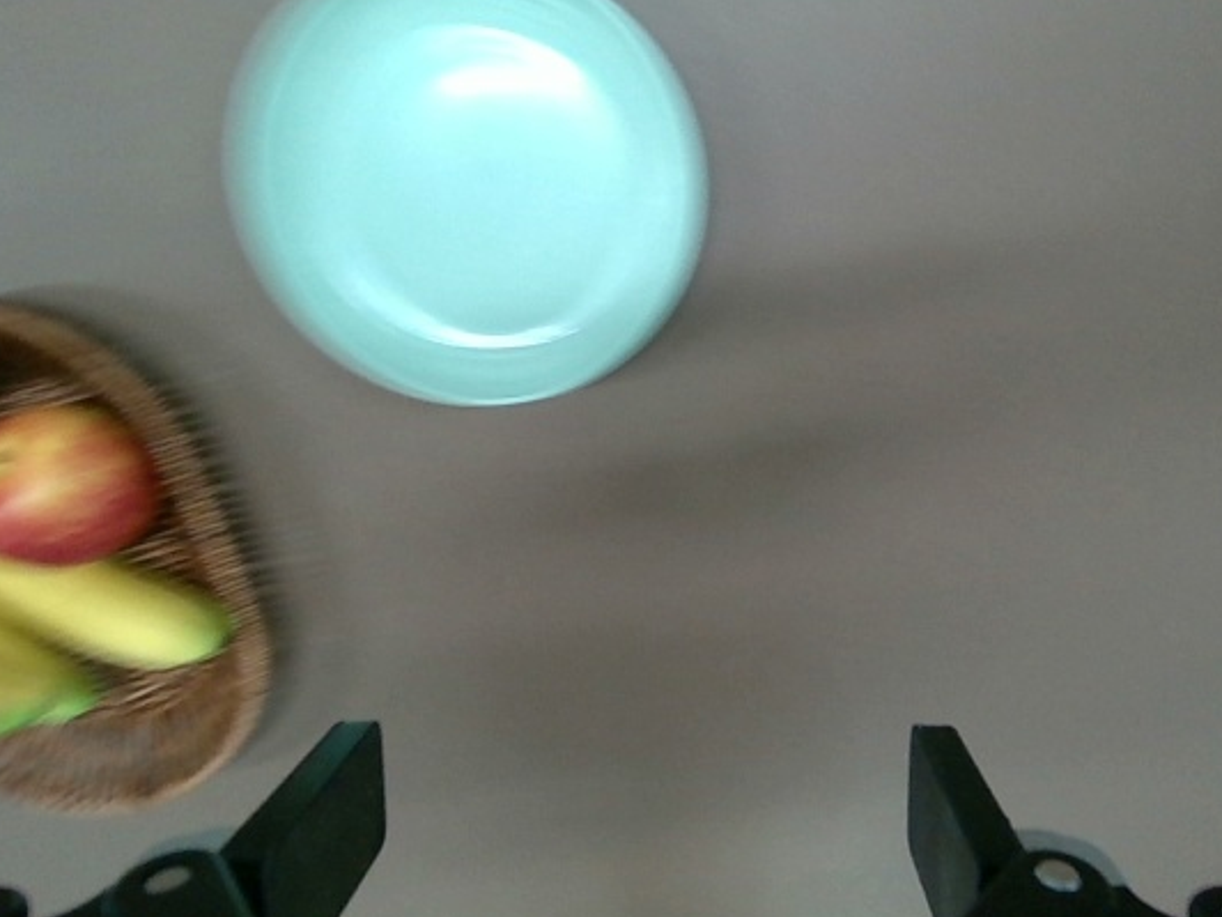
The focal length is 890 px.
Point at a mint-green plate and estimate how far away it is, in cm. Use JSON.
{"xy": [465, 145], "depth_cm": 40.2}
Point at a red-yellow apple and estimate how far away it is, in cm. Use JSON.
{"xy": [63, 490], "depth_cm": 38.9}
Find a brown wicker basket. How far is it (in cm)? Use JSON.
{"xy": [164, 731], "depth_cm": 48.2}
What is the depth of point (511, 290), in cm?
42.0
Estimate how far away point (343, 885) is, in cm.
13.5
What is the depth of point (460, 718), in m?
0.50
